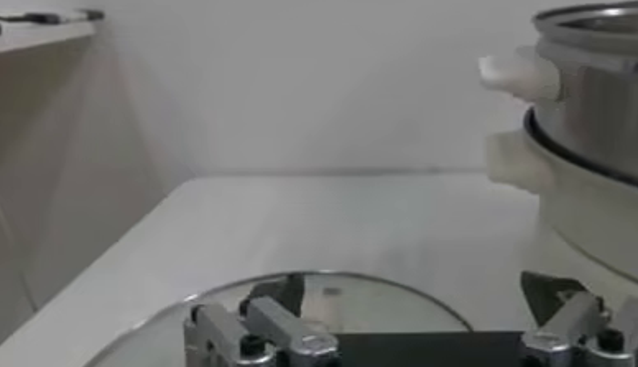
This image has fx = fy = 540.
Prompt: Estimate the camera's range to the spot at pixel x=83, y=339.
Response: 43.9 cm

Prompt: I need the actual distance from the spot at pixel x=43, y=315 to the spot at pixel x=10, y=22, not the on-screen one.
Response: 32.8 cm

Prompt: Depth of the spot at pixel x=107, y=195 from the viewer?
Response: 78.9 cm

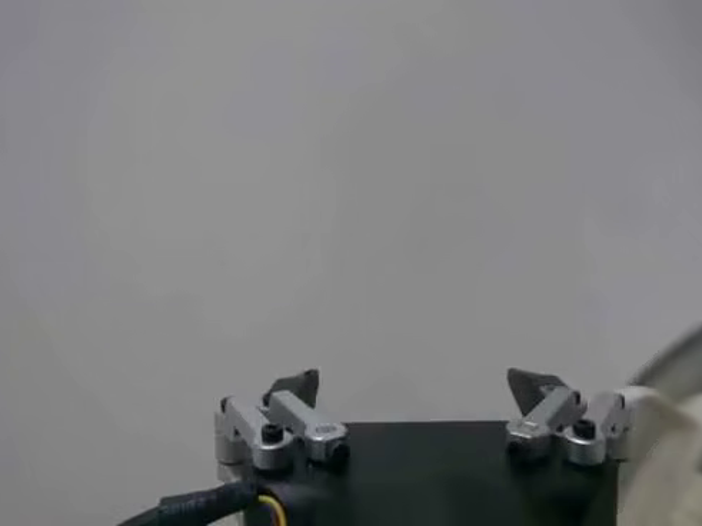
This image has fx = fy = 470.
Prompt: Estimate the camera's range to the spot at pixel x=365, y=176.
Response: 59.0 cm

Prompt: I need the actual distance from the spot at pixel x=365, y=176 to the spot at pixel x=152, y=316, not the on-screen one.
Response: 31.4 cm

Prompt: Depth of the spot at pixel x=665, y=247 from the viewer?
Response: 53.8 cm

